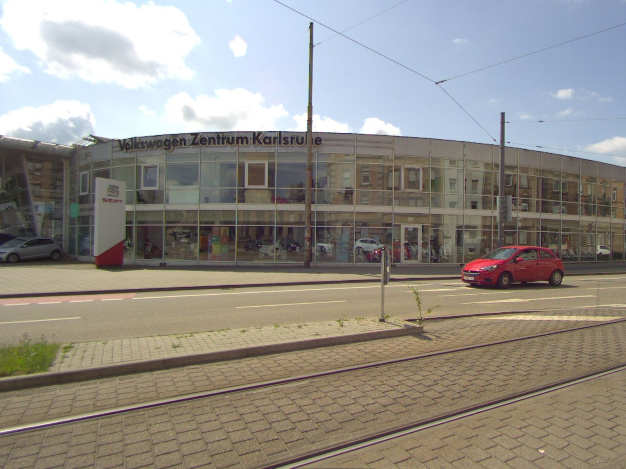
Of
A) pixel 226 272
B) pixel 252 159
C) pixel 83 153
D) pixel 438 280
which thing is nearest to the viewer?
pixel 438 280

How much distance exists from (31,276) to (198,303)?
10542mm

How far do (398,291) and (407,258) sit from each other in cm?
1031

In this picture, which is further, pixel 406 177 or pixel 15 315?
pixel 406 177

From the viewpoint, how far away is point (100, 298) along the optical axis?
10814mm

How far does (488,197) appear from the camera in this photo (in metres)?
22.8

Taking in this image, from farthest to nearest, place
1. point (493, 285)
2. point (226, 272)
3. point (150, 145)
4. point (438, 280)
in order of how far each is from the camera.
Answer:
point (150, 145) > point (226, 272) > point (438, 280) > point (493, 285)

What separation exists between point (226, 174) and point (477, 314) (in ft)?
73.4

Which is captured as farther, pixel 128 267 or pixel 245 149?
pixel 245 149

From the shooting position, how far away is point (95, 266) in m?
20.6

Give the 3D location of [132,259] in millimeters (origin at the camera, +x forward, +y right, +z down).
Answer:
(23407, -10614, 1415)

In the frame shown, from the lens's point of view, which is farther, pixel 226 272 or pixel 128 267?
pixel 128 267

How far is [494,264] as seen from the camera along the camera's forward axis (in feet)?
43.7

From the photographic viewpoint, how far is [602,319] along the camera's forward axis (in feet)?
22.8

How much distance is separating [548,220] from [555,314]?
22272mm

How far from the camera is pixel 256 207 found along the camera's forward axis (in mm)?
21694

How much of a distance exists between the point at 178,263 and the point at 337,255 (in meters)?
8.84

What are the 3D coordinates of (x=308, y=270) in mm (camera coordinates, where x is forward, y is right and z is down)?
(17629, -175, 1578)

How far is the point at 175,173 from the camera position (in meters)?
26.7

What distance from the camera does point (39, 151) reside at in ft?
91.2

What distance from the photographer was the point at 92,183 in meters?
21.3

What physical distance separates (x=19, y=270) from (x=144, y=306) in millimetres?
13295

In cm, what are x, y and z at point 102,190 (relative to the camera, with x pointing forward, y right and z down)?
(2153, -1130, -230)
